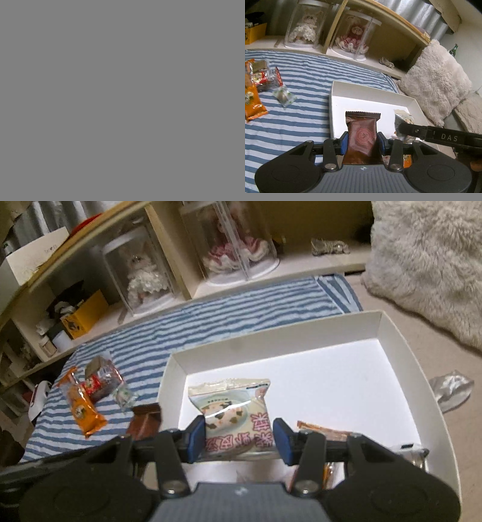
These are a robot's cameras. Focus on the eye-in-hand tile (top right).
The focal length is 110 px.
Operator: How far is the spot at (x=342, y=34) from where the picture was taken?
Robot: about 444 millimeters
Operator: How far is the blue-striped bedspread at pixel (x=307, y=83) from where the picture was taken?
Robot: about 272 millimeters
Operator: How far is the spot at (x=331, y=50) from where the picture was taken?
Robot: about 456 millimeters
